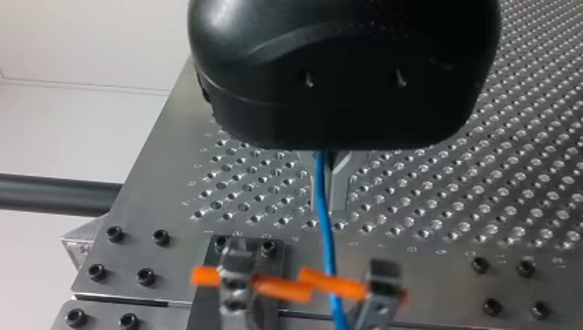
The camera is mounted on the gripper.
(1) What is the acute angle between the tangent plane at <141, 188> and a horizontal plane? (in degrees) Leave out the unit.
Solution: 0
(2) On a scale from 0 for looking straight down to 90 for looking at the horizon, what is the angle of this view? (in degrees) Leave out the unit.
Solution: 47
